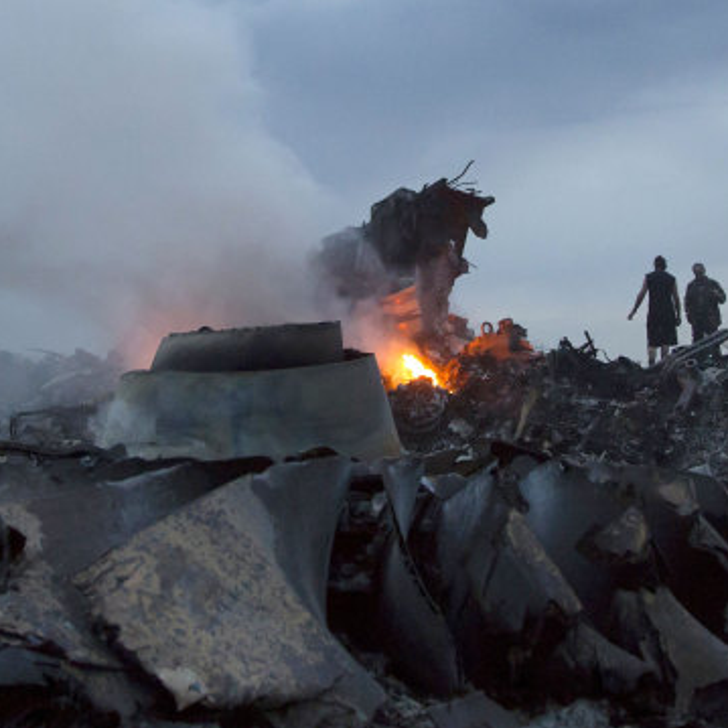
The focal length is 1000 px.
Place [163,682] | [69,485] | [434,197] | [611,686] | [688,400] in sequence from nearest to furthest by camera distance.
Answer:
[163,682] < [611,686] < [69,485] < [688,400] < [434,197]

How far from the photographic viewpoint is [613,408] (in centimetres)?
1357

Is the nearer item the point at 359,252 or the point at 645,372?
the point at 645,372

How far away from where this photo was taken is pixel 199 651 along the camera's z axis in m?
3.31

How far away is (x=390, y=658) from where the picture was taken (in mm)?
3998

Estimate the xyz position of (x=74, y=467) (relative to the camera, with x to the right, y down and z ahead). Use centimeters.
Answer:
(-141, 50, 482)

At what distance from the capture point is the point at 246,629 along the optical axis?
3.45 m

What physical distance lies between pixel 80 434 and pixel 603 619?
7.38 meters

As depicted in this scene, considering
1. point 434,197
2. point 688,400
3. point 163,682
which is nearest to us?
point 163,682

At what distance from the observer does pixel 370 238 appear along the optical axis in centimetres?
1771

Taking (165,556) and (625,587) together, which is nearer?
(165,556)

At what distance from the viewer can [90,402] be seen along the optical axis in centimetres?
1282

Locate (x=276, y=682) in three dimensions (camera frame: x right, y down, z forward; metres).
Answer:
(-0.28, 1.01, 3.30)

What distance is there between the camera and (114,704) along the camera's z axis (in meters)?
3.20

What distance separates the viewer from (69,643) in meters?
3.23

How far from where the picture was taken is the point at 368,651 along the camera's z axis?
4024 millimetres

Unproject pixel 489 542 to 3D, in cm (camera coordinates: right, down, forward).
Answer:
(49, 70, 406)

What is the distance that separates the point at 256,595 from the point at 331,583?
24.2 inches

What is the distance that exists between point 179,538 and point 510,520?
1298 millimetres

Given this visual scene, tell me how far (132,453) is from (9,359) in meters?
13.3

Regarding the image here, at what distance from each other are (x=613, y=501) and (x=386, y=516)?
3.32 feet

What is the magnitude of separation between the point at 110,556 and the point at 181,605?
32 cm

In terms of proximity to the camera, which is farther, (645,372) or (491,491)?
(645,372)
